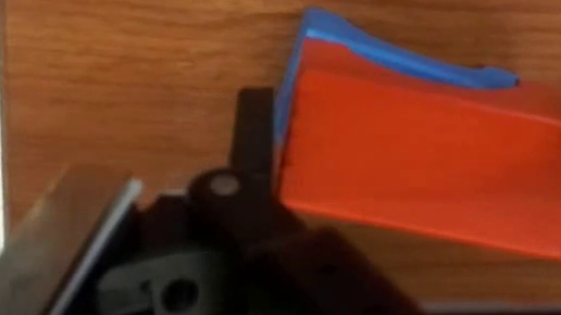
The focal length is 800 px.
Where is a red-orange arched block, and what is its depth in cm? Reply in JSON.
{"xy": [437, 160], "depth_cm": 15.9}
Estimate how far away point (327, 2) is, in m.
0.21
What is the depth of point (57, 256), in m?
0.10
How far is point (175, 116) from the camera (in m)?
0.22
